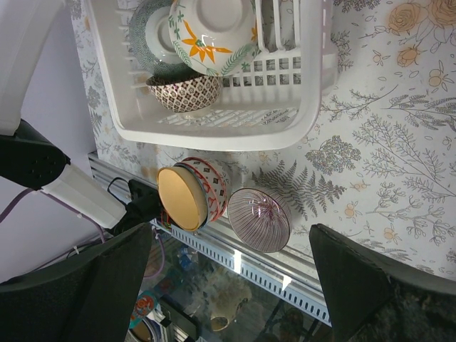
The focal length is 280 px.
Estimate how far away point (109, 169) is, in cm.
79.0
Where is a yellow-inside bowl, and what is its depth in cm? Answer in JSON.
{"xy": [181, 192], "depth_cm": 44.3}
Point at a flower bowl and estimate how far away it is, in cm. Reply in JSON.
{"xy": [212, 32], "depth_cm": 30.8}
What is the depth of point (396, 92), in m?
0.32
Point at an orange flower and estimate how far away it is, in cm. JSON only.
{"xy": [198, 48], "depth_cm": 32.5}
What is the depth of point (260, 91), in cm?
41.1
